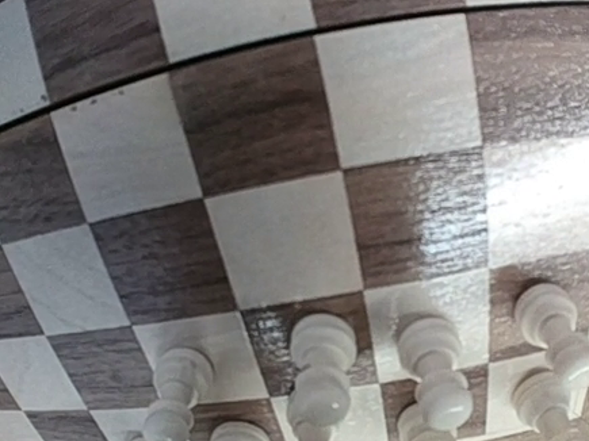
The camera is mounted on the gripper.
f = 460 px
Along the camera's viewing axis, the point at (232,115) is 92 mm out.
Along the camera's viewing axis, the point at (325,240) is 101 mm out.
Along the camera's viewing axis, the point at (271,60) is 87 mm out.
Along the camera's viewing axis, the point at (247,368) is 116 mm out.
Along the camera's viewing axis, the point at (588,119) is 86 mm out.
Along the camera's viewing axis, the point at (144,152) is 96 mm out.
